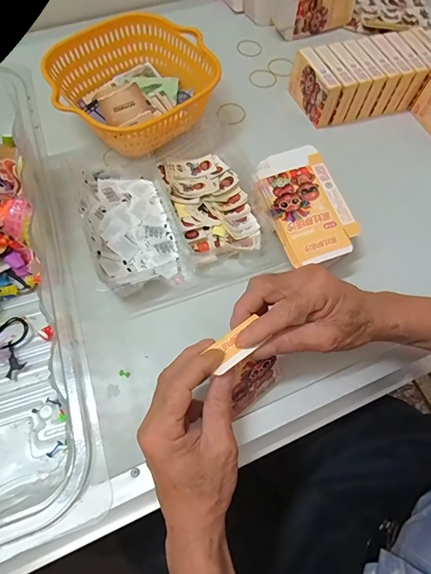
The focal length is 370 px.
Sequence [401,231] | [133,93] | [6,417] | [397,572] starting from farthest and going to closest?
[401,231]
[133,93]
[6,417]
[397,572]

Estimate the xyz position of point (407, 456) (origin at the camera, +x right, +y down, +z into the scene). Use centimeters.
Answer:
(22.2, 19.6, 42.6)

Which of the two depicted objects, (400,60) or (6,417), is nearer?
(6,417)

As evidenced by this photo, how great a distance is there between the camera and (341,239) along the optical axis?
16.08 inches

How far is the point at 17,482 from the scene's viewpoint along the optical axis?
1.146 feet

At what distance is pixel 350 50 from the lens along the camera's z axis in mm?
545

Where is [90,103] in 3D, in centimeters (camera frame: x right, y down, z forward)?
(-18.1, -26.6, 53.2)

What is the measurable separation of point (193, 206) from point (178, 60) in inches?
10.08

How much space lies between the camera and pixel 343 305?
0.31 metres

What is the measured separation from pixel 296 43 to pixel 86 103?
402mm

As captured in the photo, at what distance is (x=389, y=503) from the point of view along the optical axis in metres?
0.41

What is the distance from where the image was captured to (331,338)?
316 millimetres

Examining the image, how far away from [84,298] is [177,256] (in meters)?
0.12

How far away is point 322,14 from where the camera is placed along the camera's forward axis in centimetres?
65.1

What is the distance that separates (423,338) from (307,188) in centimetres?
20.6

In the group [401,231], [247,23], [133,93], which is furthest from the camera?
[247,23]

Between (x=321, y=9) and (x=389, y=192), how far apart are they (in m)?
0.34

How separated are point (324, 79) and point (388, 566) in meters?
0.55

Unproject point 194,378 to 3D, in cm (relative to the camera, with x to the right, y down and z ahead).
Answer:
(-1.6, 7.2, 29.0)

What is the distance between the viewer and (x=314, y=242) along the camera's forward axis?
0.41 meters

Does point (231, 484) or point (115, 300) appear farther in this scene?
point (115, 300)

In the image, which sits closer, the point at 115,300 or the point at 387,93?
the point at 115,300

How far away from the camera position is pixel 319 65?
1.708 feet
